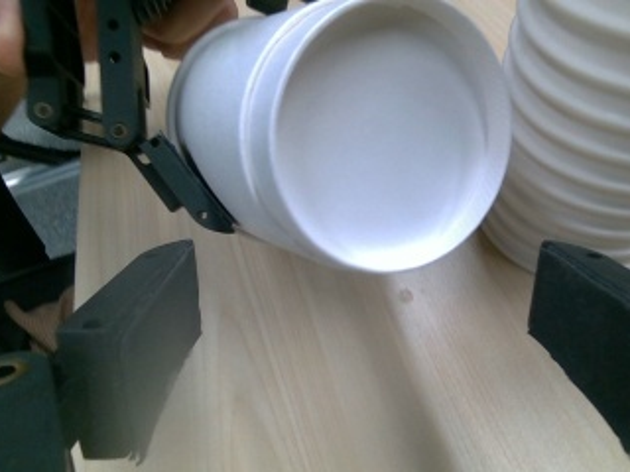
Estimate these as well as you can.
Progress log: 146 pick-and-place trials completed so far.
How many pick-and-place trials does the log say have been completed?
The log says 146 trials have been completed.

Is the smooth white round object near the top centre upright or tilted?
Tilted

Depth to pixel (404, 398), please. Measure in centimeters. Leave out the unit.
16.3

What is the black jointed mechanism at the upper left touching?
It is touching a smooth white cup-like object.

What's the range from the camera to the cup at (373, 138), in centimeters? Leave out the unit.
9.4

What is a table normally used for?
Putting things on

